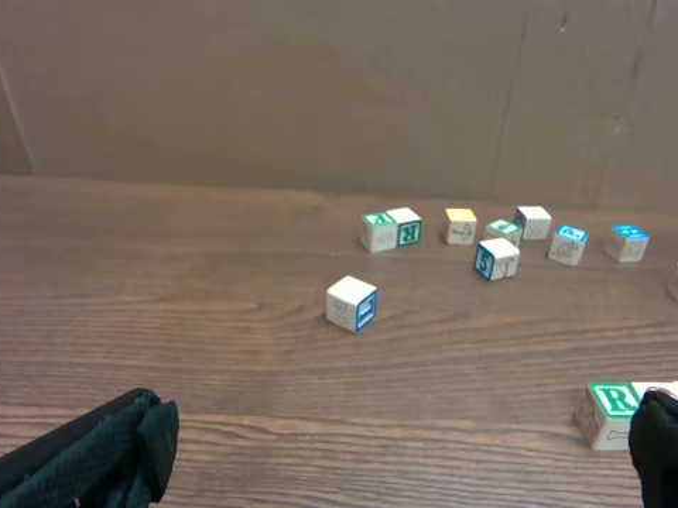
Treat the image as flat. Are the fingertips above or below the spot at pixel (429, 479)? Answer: above
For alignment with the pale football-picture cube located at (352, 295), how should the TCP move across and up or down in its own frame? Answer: left 2.8cm and down 11.8cm
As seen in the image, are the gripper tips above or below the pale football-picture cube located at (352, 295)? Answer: below
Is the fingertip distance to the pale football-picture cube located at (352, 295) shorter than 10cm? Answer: no
